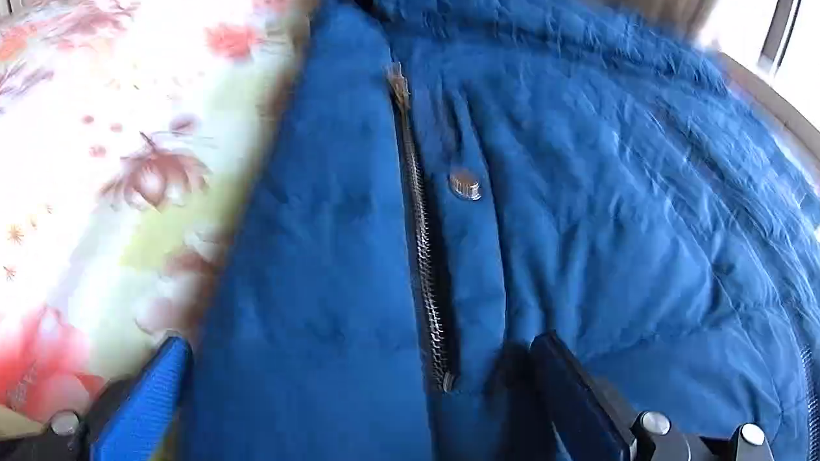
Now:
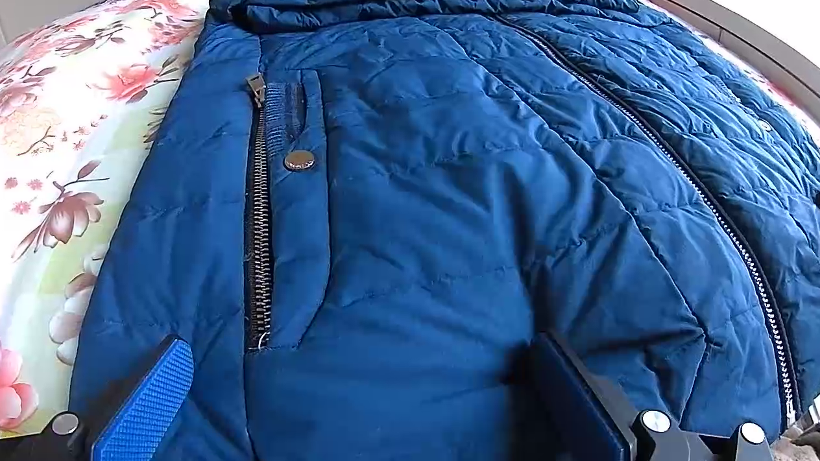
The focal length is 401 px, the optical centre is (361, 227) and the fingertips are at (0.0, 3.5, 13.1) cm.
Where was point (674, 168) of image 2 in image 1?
[763, 271]
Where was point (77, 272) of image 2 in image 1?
[176, 248]
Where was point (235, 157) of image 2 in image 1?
[388, 160]
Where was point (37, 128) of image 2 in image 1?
[123, 63]
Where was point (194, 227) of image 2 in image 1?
[358, 231]
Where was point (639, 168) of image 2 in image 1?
[742, 267]
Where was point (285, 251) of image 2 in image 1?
[466, 286]
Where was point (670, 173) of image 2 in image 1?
[761, 275]
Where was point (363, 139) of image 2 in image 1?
[528, 179]
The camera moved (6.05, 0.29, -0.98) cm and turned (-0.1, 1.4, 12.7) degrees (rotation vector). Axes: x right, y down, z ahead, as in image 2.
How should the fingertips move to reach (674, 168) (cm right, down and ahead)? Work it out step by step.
In image 1: (763, 271)
Lens distortion: too large to triangulate
Depth ≈ 14.0 cm
Right of the camera ≈ 14.3 cm
Down from the camera ≈ -2.7 cm
Offset = (right, down, depth) - fingertips = (14.3, -2.7, 14.0) - (0.0, 3.5, 13.1) = (14.3, -6.2, 0.9) cm
Would the fingertips close on that exact spot? no
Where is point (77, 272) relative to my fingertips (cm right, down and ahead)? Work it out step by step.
In image 1: (176, 248)
Lens distortion: too large to triangulate
Depth ≈ 15.3 cm
Right of the camera ≈ -13.3 cm
Down from the camera ≈ 2.1 cm
Offset = (right, down, depth) - fingertips = (-13.3, 2.1, 15.3) - (0.0, 3.5, 13.1) = (-13.3, -1.4, 2.2) cm
Would the fingertips close on that exact spot? no
